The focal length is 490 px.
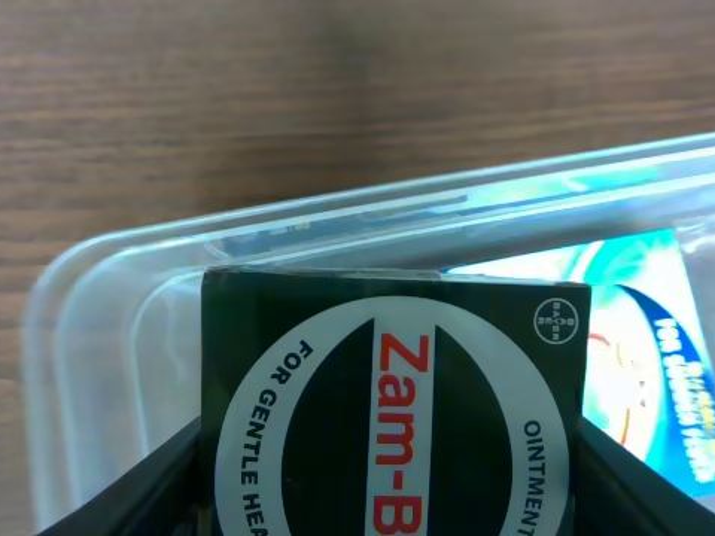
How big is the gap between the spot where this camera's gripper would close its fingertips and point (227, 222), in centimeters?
13.1

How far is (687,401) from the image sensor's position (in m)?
0.175

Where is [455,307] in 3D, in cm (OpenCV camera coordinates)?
(1.5, 0.6, 7.4)

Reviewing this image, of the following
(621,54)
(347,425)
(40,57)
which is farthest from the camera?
(621,54)

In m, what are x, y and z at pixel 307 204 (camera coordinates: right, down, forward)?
(-0.021, -0.027, 0.206)

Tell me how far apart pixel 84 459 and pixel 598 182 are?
0.245 m

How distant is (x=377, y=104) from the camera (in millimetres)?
213

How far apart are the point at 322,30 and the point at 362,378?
0.187 m

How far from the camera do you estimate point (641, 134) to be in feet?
0.732

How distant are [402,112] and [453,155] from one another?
2.9 cm

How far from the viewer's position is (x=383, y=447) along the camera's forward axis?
73 millimetres

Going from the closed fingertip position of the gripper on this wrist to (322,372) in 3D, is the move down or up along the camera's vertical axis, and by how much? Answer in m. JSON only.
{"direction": "up", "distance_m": 0.018}

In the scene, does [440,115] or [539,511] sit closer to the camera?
[539,511]

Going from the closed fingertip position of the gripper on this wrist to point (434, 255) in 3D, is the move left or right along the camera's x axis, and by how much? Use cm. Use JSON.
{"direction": "right", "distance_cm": 3.1}

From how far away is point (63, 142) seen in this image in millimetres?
199

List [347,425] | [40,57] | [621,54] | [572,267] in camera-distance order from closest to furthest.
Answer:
[347,425] < [572,267] < [40,57] < [621,54]

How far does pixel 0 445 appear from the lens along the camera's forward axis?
0.185m

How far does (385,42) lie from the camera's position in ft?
0.710

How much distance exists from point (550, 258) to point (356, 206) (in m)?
0.081

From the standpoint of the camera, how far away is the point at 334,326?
7.4 cm

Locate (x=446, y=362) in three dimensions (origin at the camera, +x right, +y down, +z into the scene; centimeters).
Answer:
(1.4, 1.4, 7.3)

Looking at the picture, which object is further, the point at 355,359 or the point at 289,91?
the point at 289,91

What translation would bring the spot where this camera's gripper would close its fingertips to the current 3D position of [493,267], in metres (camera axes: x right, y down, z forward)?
(0.054, -0.034, 0.103)

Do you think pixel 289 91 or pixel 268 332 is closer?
pixel 268 332

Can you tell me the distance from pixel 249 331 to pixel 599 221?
0.193 meters

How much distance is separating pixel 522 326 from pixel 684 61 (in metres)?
0.234

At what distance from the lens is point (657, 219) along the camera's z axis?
0.219m
